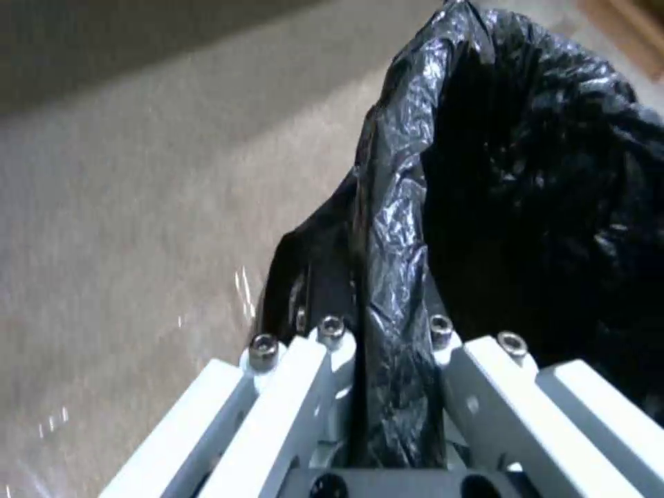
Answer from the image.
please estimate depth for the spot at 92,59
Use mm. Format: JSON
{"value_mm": 450}
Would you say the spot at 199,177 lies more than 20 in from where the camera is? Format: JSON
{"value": false}
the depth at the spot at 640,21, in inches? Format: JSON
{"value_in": 41.9}
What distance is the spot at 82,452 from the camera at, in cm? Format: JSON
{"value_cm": 31.3}
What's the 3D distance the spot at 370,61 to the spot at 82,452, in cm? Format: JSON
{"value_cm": 58.8}
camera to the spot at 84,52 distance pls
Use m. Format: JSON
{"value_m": 0.450}
